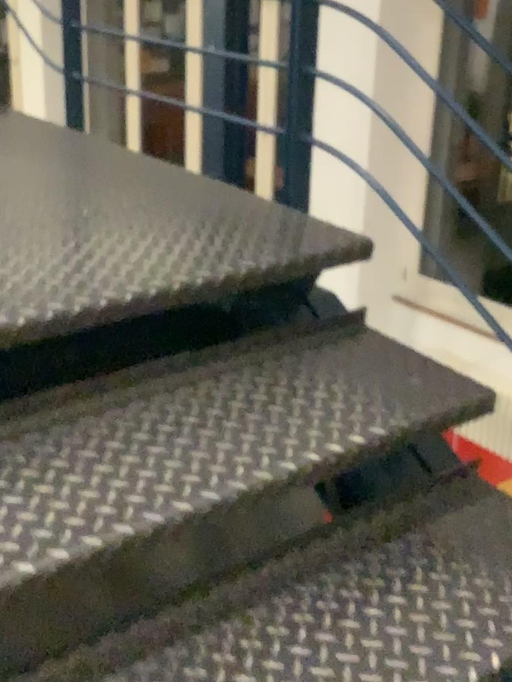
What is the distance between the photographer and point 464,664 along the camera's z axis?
1.28 m

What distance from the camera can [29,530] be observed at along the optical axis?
46.4 inches

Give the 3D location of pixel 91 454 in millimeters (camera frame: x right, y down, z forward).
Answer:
(-230, 157, 1362)

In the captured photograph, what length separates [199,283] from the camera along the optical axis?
1555 mm

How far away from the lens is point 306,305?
5.93ft

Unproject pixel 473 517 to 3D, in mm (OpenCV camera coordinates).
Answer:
(346, 279, 1587)

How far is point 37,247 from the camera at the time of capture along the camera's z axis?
1.63 meters

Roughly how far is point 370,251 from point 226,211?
11.2 inches

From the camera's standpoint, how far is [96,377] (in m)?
1.64

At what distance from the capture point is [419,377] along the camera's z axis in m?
1.63

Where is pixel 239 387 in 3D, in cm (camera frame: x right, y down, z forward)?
(-3, 7, 159)

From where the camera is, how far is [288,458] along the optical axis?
141cm

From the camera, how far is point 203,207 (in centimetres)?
188
